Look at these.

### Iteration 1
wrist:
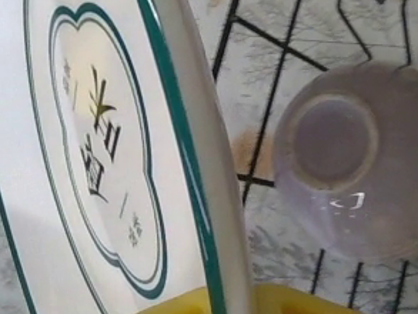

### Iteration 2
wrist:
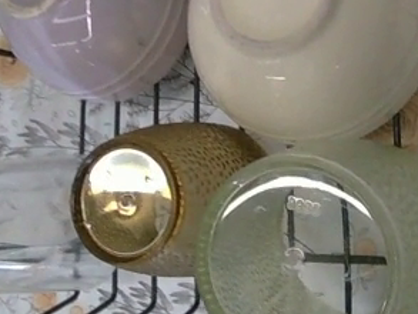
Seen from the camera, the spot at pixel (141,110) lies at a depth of 33.6 cm.

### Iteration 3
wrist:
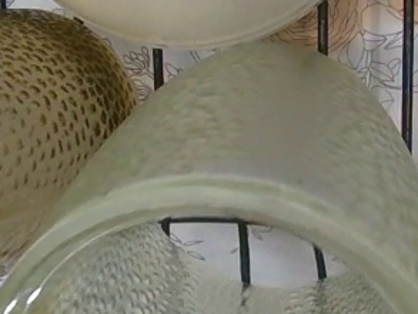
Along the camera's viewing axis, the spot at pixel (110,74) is 15.4 cm out.

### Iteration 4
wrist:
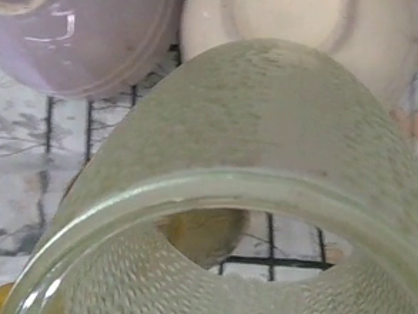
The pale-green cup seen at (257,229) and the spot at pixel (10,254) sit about 12.4 cm from each other.
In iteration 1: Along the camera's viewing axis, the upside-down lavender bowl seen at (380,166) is 26.1 cm out.

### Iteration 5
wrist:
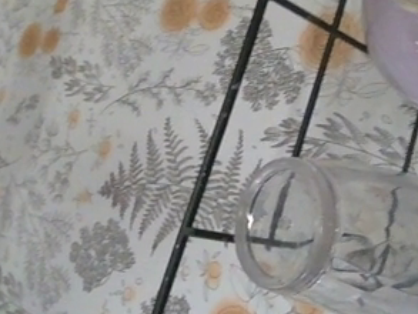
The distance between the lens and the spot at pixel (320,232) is 21.2 cm.
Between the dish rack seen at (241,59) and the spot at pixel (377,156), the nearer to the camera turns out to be the dish rack seen at (241,59).

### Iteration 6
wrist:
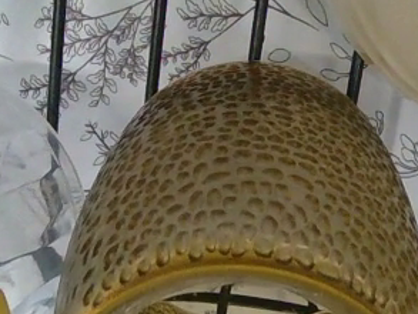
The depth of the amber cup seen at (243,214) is 7.3 cm.
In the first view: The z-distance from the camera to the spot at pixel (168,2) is 6.1 cm.
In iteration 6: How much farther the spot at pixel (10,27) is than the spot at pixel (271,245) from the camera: 9.7 cm.
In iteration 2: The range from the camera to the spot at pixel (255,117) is 23.3 cm.
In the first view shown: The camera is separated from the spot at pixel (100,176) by 16.5 cm.
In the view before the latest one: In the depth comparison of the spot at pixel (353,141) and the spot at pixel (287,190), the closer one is the spot at pixel (287,190).
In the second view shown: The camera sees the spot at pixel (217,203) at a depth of 15.9 cm.
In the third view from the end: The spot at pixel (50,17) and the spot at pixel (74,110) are 9.9 cm apart.
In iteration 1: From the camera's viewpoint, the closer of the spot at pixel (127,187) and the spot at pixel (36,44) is the spot at pixel (127,187).
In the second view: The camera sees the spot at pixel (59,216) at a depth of 27.3 cm.
